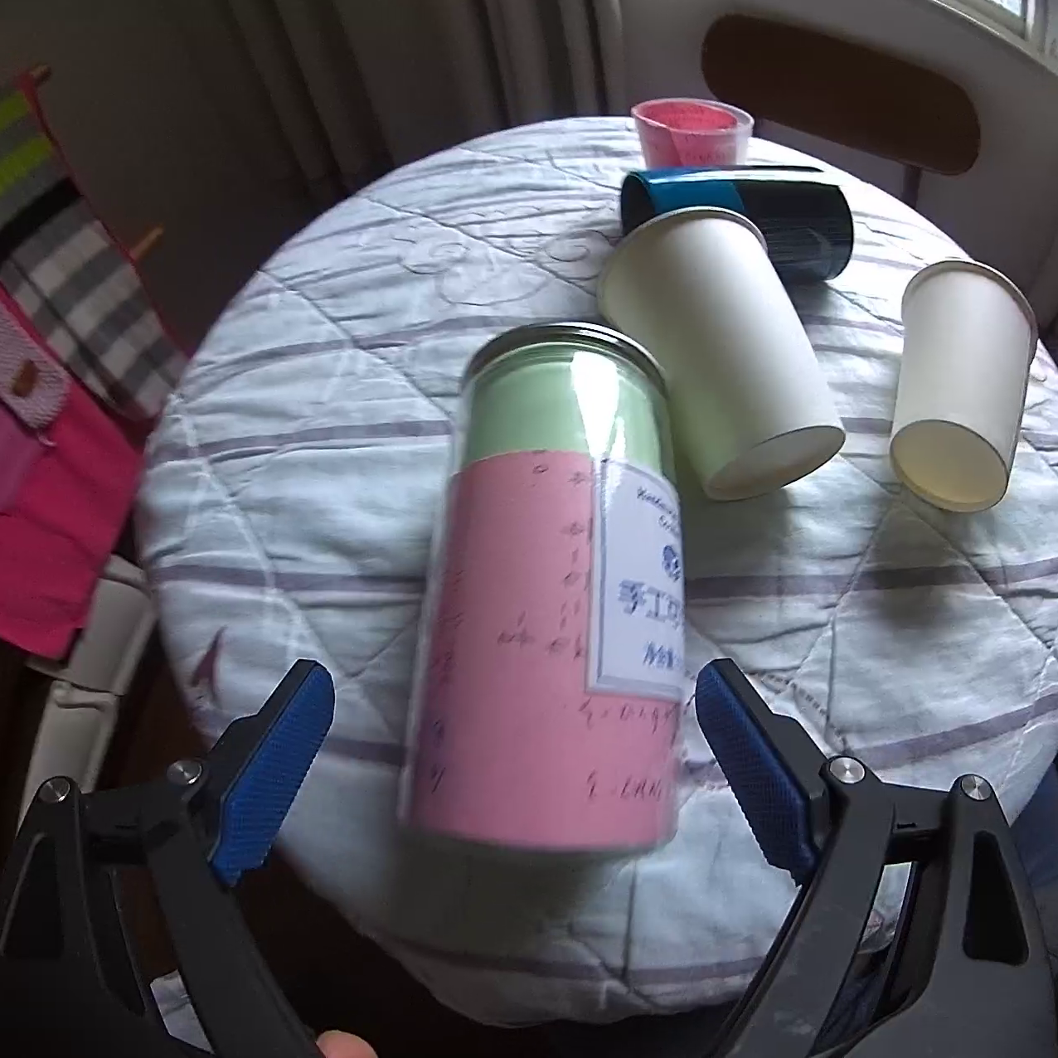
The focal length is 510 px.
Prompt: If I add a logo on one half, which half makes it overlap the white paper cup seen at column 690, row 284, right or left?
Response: Right

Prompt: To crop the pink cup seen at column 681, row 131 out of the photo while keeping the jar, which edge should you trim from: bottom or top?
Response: Top

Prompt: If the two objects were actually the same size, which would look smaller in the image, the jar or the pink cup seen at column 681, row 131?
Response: The pink cup

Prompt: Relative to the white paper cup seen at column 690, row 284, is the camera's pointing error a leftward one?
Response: Yes

